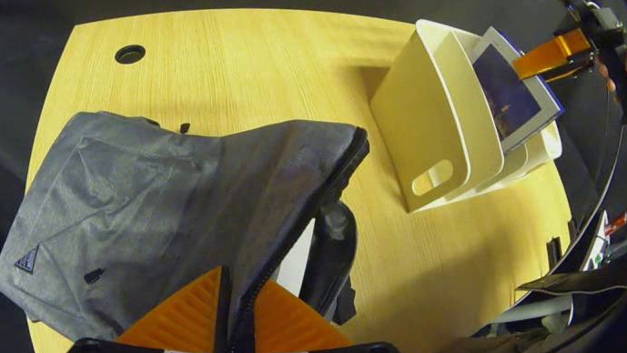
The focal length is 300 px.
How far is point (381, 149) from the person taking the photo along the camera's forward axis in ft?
1.562

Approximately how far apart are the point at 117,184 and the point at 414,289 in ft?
1.459

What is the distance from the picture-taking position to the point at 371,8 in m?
0.626

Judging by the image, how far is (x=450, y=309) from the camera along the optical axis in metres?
0.403

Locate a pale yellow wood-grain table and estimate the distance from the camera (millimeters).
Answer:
(241,61), 466 millimeters

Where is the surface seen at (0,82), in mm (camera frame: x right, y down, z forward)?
(-719, -253, 346)

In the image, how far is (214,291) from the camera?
0.369ft

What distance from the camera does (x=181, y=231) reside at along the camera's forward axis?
293mm

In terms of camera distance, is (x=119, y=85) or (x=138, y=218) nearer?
(x=138, y=218)

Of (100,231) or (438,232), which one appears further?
(438,232)

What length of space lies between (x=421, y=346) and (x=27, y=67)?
1019 mm

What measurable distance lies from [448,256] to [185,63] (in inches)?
22.87

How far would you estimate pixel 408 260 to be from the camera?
0.410 m

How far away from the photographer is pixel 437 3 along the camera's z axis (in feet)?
1.931

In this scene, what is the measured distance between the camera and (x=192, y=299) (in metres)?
0.103

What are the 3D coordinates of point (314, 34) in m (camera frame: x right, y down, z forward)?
(0.020, -0.343, 0.562)

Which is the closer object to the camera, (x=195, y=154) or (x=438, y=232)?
(x=195, y=154)

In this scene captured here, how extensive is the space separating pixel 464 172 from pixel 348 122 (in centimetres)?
22.3
